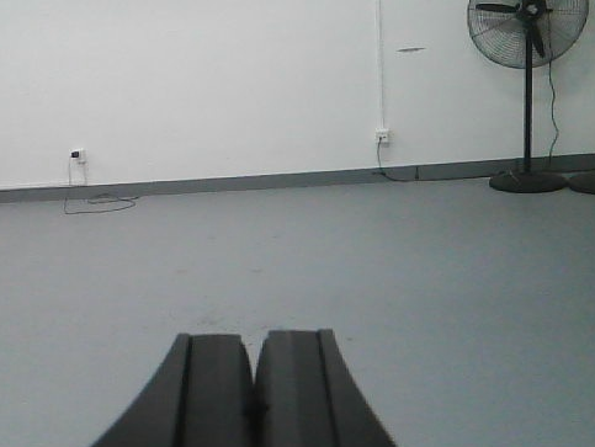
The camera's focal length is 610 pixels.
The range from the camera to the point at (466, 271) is 249.4 centimeters.
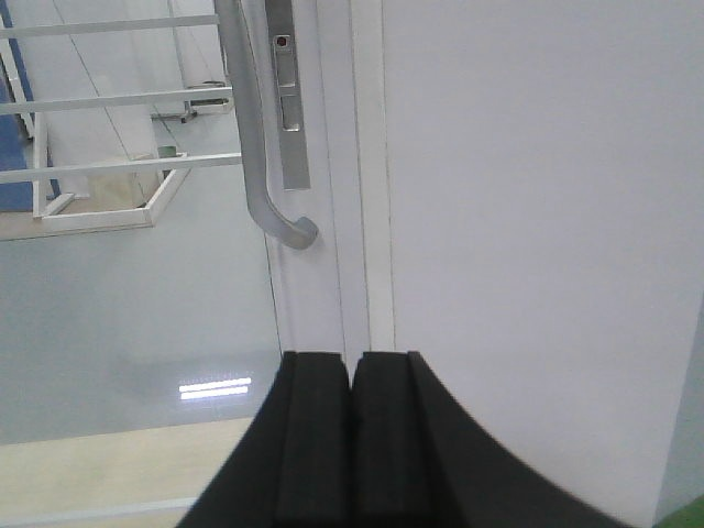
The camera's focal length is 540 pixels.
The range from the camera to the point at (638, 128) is 60.0 centimeters.
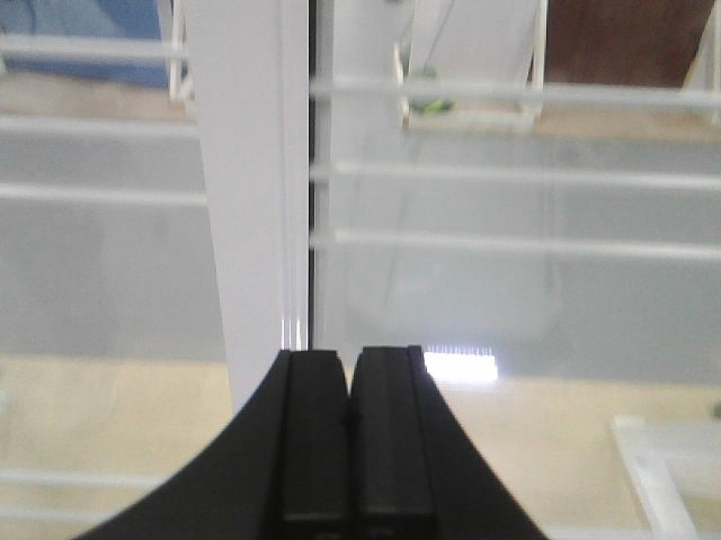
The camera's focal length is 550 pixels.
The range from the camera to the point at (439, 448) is 8.7 centimeters.
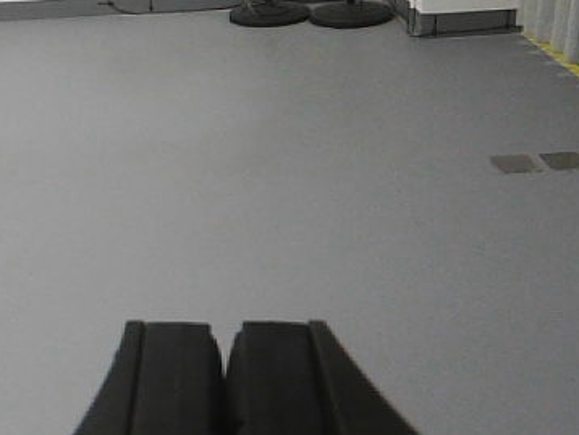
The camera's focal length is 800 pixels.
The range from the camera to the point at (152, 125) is 266.2 centimeters.
